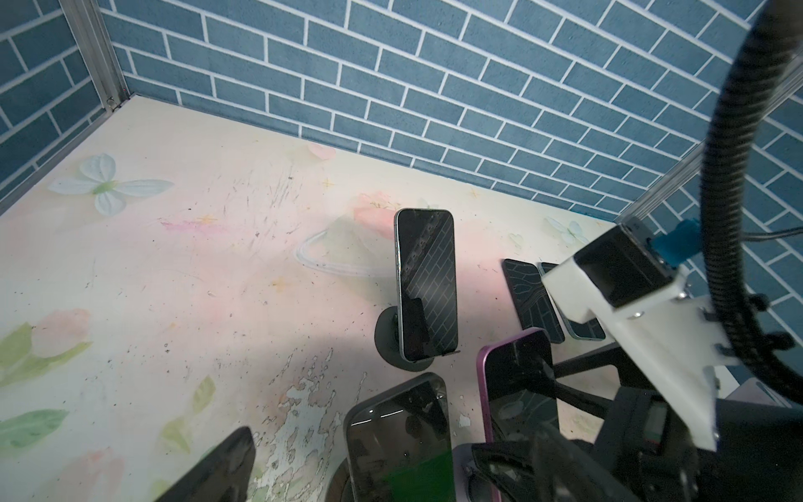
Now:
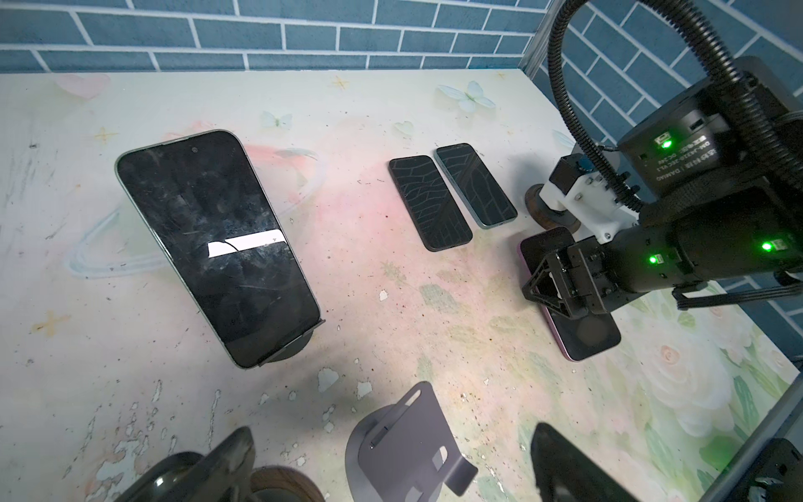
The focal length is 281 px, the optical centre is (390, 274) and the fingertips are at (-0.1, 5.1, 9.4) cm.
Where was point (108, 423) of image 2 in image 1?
[299, 362]
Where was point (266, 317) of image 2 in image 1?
[429, 331]
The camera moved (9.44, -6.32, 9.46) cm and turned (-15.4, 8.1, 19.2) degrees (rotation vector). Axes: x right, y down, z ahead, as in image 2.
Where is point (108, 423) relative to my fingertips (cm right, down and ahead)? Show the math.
Same point in image 1: (299, 362)
Lens distortion: small
Corrected for the turn = (299, 362) rotated by (15.4, -8.1, -19.2) degrees = (282, 318)
Parallax in x = 282 − 108 = 174 px
Pixels from centre = 282 − 390 = -108 px
Depth = (focal length × move right − pixels from centre × move ahead) ÷ parallax = (281 × 9.44 − (-108) × 9.46) ÷ 174 = (2652.64 − (-1021.68)) ÷ 174 = 3674.32 ÷ 174 = 21.1 cm
Right of the camera ≈ -21.3 cm
Down from the camera ≈ 10.3 cm
From the fingertips = (right, down, depth) − fingertips = (-21.3, 10.3, 21.1) − (-0.1, 5.1, 9.4) = (-21.2, 5.2, 11.7) cm
Would the fingertips close on that exact spot? no
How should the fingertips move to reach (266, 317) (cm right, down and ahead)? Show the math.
Same point in image 1: (429, 331)
Lens distortion: small
Corrected for the turn = (429, 331) rotated by (15.4, -8.1, -19.2) degrees = (393, 247)
Parallax in x = 393 − 266 = 127 px
Pixels from centre = 393 − 390 = 3 px
Depth = (focal length × move right − pixels from centre × move ahead) ÷ parallax = (281 × 9.44 − 3 × 9.46) ÷ 127 = (2652.64 − 28.38) ÷ 127 = 2624.26 ÷ 127 = 20.7 cm
Right of the camera ≈ -9.1 cm
Down from the camera ≈ 2.9 cm
From the fingertips = (right, down, depth) − fingertips = (-9.1, 2.9, 20.7) − (-0.1, 5.1, 9.4) = (-9.0, -2.2, 11.3) cm
Would the fingertips close on that exact spot? no
